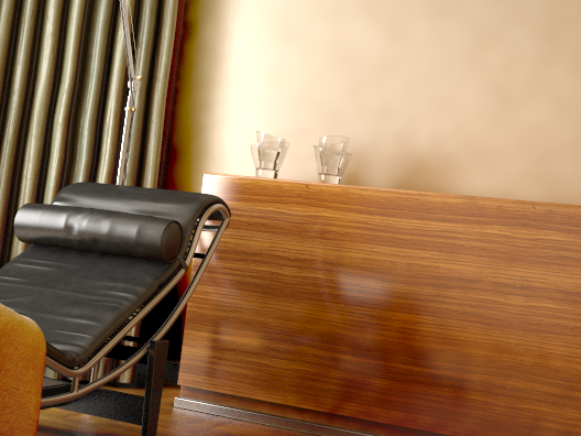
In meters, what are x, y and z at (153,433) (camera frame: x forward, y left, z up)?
(2.93, 0.40, -0.63)

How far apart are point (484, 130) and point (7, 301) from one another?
6.23 feet

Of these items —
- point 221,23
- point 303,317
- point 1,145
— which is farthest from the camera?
point 221,23

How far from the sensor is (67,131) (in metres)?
4.03

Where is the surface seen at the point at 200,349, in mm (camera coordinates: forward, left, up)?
(3726, 337, -493)

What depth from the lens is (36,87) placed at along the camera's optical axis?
4005 millimetres

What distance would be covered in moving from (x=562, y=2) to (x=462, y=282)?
1.20m

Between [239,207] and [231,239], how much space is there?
12 centimetres

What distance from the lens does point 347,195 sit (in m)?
3.52

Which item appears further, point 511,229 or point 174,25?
point 174,25

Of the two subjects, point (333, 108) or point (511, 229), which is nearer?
point (511, 229)

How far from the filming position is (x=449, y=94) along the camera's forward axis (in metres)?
3.84

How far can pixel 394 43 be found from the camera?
3952mm

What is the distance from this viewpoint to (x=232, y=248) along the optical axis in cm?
370

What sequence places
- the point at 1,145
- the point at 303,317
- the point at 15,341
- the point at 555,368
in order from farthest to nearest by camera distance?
the point at 1,145 > the point at 303,317 > the point at 555,368 > the point at 15,341

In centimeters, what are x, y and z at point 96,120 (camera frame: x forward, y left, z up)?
(405, 80, 41)

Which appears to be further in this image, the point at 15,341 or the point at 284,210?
the point at 284,210

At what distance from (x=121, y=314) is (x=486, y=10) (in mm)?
1947

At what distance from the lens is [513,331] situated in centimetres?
325

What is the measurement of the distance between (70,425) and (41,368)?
906 millimetres

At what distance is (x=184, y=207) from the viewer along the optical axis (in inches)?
123

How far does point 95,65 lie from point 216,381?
1392 mm

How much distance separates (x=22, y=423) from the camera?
7.69ft
